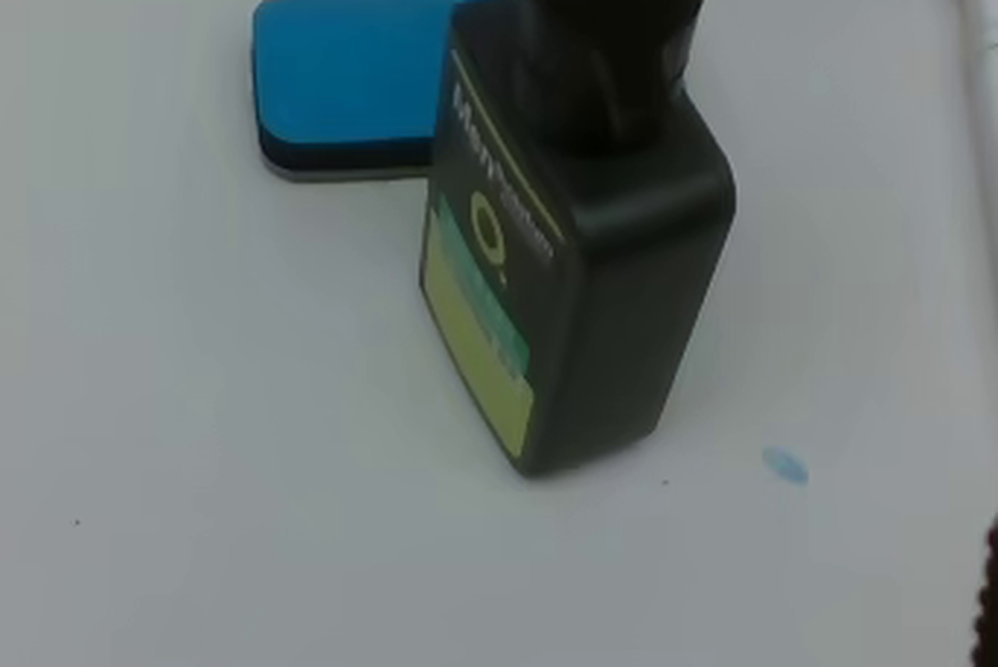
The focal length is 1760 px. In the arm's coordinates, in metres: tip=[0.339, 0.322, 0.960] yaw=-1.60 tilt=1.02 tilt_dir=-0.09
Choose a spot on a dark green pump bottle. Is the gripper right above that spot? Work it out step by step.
Dark green pump bottle: pixel (580, 187)
Spot straight below the gripper: below the picture
Offset right in the picture ~ 0.053 m
Offset up in the picture ~ 0.135 m
Picture right, in the arm's axes = (cos(yaw), sin(yaw)) = (cos(-1.60), sin(-1.60)) = (-0.029, -1.000)
Picture up, in the arm's axes = (-sin(yaw), cos(yaw)) = (1.000, -0.029)
Move = offset right * picture right + offset up * picture up = 0.053 * (-0.029, -1.000) + 0.135 * (1.000, -0.029) = (0.133, -0.057) m
Goal = tip + move = (0.339, 0.322) + (0.133, -0.057) = (0.472, 0.265) m
Length of the move = sqrt(0.133**2 + (-0.057)**2) = 0.145 m
Lined up (within 0.02 m)? 0.145 >= 0.02, so no
